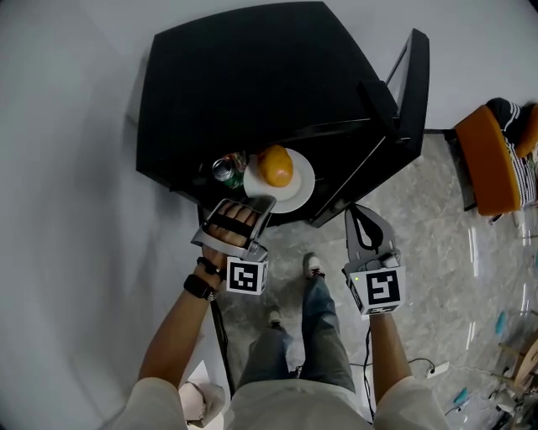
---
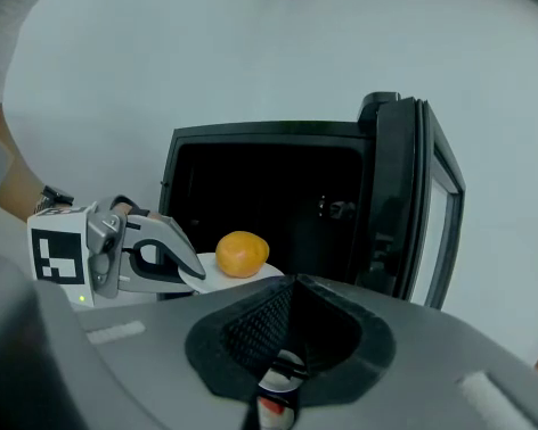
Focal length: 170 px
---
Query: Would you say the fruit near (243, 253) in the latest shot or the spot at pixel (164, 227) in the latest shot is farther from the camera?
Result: The fruit near (243, 253) in the latest shot.
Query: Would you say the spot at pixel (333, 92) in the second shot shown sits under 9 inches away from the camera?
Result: Nope.
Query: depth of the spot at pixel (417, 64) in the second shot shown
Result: Around 14.0 inches.
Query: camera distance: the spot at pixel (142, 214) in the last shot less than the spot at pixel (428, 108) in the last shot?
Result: Nope.
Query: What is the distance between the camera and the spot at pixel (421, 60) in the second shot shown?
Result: Around 13.6 inches.
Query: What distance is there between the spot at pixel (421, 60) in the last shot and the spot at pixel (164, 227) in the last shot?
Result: Around 37.0 inches.
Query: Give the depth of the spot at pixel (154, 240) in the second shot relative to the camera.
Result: Around 7.2 inches.
